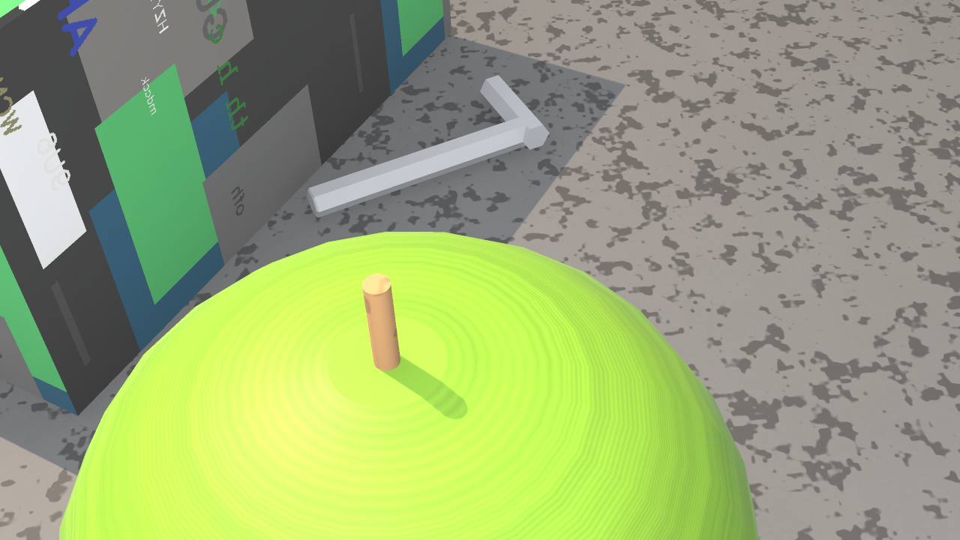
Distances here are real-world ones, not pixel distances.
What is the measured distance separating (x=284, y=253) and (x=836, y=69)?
131mm

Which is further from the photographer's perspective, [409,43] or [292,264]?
[409,43]

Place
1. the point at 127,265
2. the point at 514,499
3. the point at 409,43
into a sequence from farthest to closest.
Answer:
the point at 409,43 > the point at 127,265 > the point at 514,499

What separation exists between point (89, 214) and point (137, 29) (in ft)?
0.098

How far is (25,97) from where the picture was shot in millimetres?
161

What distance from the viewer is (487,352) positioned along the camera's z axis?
0.108 metres

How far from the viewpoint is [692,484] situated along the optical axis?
109 millimetres

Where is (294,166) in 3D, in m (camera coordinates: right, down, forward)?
(-0.037, -0.021, 0.230)

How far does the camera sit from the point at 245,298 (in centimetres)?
11.9

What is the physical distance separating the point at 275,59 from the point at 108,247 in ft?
0.160

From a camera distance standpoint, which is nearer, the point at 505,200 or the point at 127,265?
the point at 127,265

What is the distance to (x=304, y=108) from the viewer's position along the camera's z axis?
226 mm

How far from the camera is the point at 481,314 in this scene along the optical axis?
0.112 metres

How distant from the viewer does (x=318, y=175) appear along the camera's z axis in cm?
23.8

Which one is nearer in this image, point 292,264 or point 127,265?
point 292,264

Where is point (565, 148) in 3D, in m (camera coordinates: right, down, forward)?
(0.018, -0.026, 0.242)

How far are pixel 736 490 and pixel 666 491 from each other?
0.046ft

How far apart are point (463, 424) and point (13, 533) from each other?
10.8cm

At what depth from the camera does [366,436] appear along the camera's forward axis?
0.101 meters

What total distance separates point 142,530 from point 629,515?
0.044m

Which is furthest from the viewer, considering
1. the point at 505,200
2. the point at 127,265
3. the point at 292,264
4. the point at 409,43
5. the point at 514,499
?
the point at 409,43

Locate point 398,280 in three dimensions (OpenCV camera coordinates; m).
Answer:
(-0.008, 0.001, 0.116)

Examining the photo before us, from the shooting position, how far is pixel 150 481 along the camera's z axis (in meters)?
0.105
